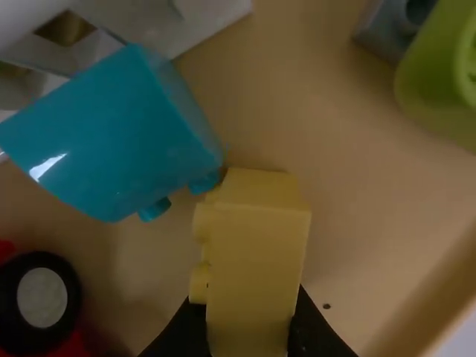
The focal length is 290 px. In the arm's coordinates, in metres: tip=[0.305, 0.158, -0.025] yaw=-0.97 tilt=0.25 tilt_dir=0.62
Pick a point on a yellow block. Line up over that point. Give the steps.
Yellow block: at (256, 260)
Spot straight below the gripper: (245, 286)
Gap right in the picture ~ 0.003 m
Gap up in the picture ~ 0.025 m
Picture right, in the arm's axes = (cos(yaw), sin(yaw)) = (cos(-0.97), sin(-0.97)) = (0.565, -0.825)
Picture up, in the arm's axes = (-sin(yaw), cos(yaw)) = (0.825, 0.565)
Move = gap right * picture right + gap up * picture up = 0.003 * (0.565, -0.825) + 0.025 * (0.825, 0.565) = (0.022, 0.012) m
New position = tip + move = (0.305, 0.158) + (0.022, 0.012) = (0.327, 0.170) m
Length of the move = sqrt(0.022**2 + 0.012**2) = 0.025 m
Lined up before moving (within 0.02 m)? 0.025 >= 0.02, so no
